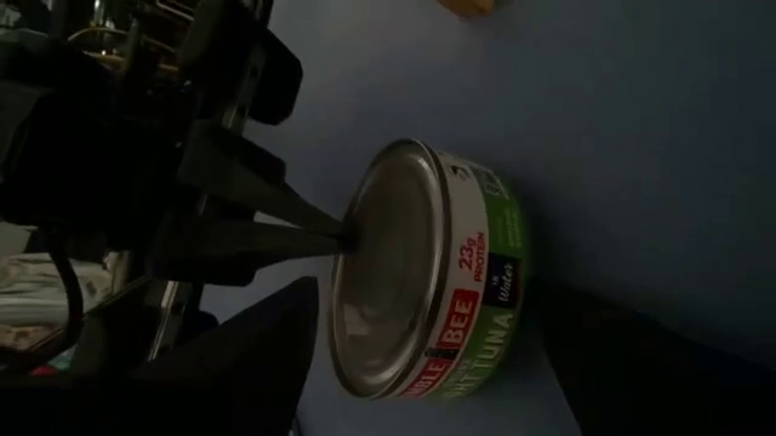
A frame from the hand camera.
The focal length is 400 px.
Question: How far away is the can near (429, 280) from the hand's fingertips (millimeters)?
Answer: About 5 mm

